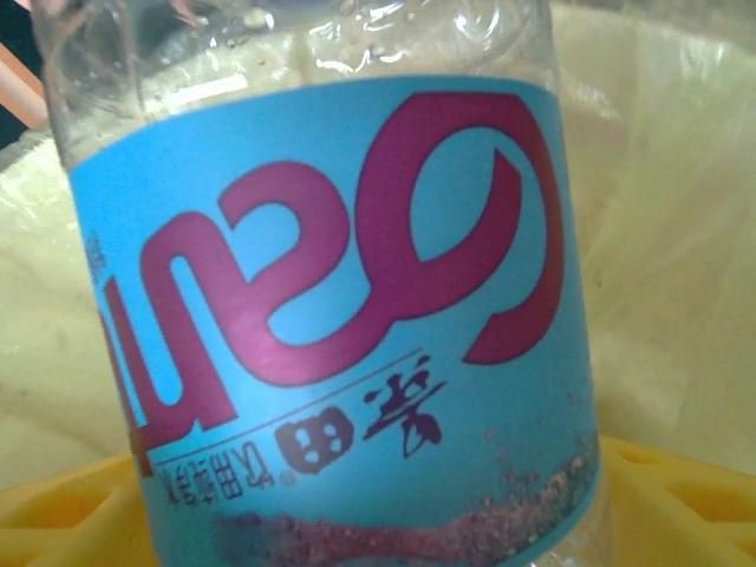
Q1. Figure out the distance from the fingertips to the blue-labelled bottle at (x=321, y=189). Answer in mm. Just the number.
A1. 62

